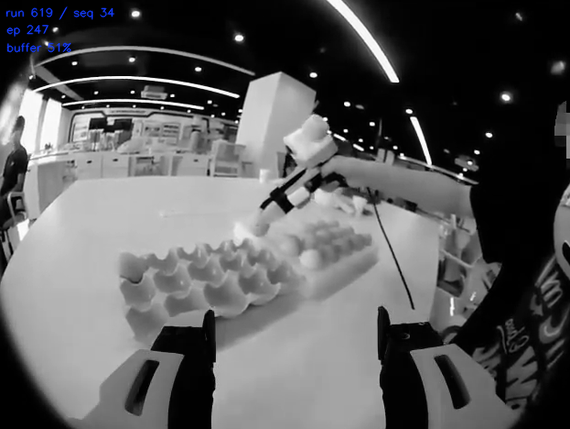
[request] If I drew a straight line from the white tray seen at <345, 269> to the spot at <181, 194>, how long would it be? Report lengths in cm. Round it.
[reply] 61
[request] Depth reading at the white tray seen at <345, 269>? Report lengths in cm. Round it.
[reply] 33
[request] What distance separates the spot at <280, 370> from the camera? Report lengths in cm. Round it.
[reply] 15
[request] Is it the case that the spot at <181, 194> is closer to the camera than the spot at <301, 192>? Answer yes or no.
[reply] no
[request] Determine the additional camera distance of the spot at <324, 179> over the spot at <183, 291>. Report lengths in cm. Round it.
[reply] 14
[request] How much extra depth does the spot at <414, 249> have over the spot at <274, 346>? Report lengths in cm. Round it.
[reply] 39
